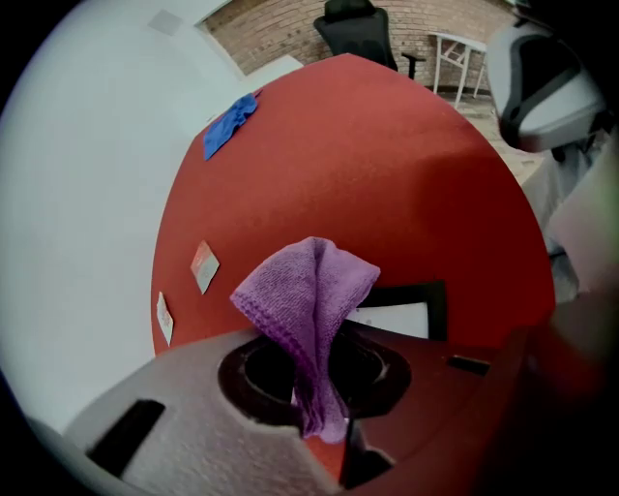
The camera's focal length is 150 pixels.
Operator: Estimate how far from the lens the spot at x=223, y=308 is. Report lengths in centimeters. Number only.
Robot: 17.6
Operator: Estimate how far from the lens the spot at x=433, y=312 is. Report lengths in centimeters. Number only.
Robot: 8.8
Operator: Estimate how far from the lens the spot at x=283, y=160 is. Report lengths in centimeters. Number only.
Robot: 20.3
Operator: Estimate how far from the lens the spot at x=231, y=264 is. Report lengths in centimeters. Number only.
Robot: 18.7
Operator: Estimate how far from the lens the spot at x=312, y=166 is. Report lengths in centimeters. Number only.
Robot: 17.9
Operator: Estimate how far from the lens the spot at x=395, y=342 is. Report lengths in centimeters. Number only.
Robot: 6.0
